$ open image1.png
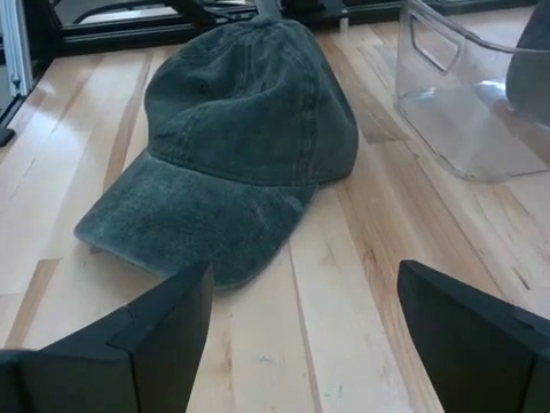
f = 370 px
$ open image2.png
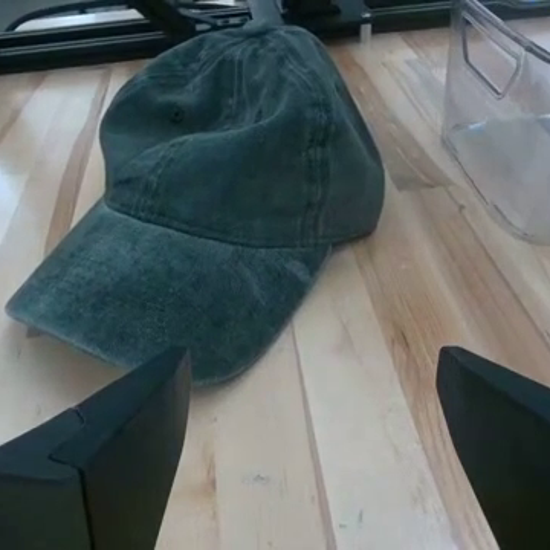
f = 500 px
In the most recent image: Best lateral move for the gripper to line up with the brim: left.
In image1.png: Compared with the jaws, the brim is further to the left in the image.
